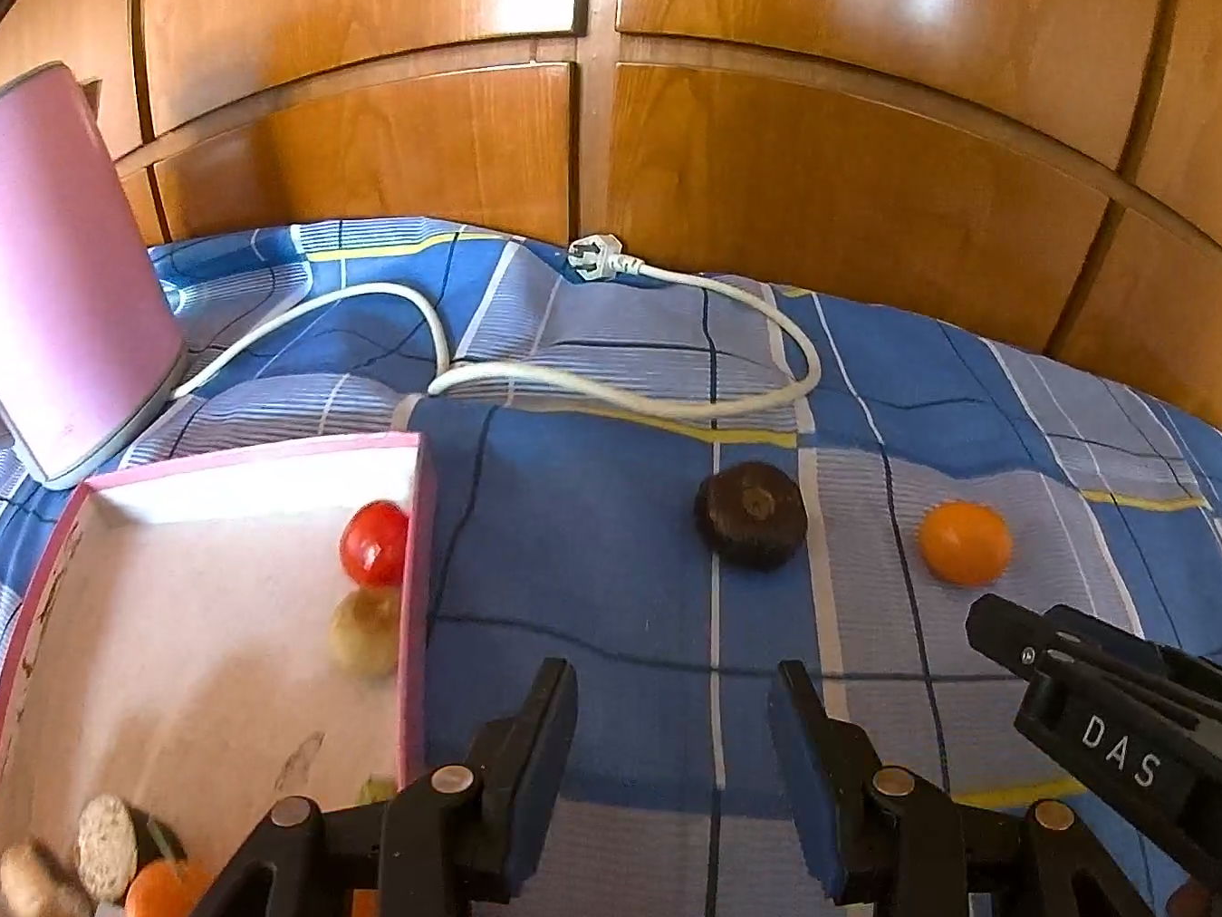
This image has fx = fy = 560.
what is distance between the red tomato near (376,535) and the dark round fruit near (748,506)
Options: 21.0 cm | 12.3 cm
12.3 cm
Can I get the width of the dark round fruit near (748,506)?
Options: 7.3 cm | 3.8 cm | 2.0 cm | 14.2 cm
3.8 cm
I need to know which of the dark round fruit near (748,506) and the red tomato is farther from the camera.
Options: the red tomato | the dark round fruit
the dark round fruit
